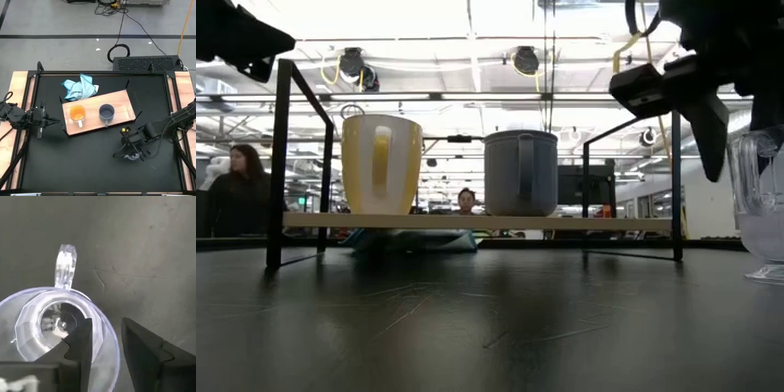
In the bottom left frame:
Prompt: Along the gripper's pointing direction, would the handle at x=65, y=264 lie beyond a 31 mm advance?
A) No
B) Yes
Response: B

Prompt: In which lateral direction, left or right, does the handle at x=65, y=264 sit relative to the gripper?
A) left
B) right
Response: A

